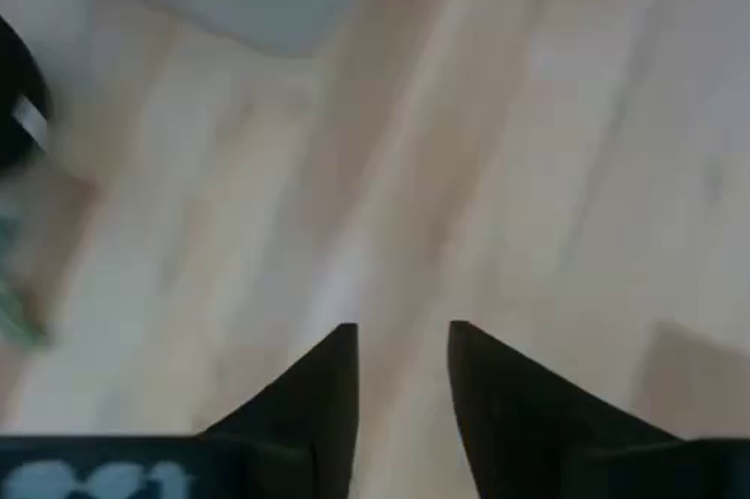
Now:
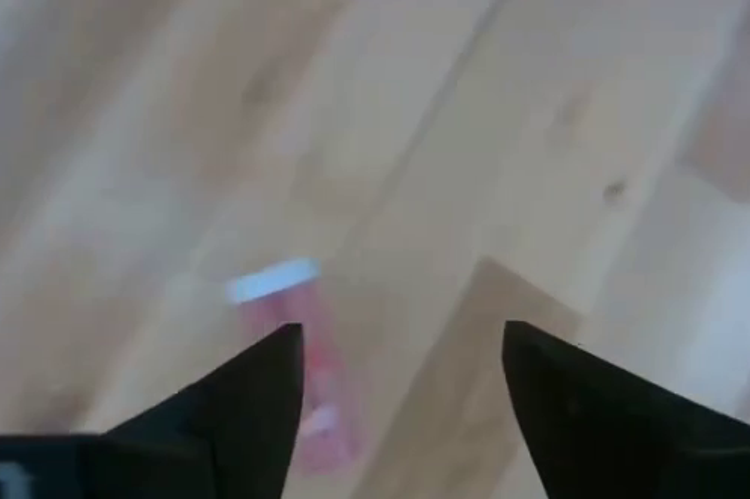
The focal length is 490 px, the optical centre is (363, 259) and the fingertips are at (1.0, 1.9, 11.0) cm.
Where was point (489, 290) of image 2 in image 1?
[671, 352]
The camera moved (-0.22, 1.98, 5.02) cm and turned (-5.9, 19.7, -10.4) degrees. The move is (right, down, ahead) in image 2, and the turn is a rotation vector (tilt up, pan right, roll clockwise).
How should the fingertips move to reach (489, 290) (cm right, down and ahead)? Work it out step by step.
Same point in image 1: (671, 352)
Lens distortion: small, but there's too little parallax to triangulate reliably
Depth by eye ≈ 17.6 cm
Right of the camera = (x - centre x) * depth / focal length = (489 - 363) * 17.6 / 490 = 4.5 cm
Down from the camera = (y - centre y) * depth / focal length = (290 - 259) * 17.6 / 490 = 1.1 cm
From the fingertips = (right, down, depth) - fingertips = (4.5, 1.1, 17.6) - (1.0, 1.9, 11.0) = (3.5, -0.8, 6.6) cm
Between the fingers? no
